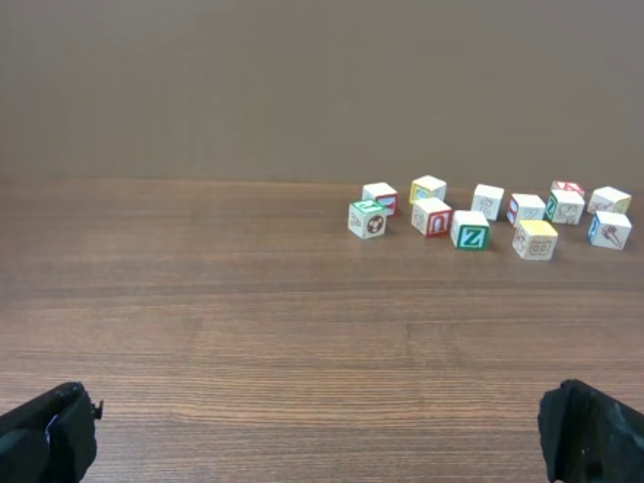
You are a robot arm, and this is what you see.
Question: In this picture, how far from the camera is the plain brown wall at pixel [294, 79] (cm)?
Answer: It's 56.9 cm away.

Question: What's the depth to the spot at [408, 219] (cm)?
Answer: Roughly 53.8 cm.

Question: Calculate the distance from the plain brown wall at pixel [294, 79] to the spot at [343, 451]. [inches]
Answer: Around 17.0 in.

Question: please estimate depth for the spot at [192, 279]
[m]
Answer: 0.425 m.

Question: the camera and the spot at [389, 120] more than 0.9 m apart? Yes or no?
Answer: no

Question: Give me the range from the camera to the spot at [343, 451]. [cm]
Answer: Its depth is about 28.0 cm.

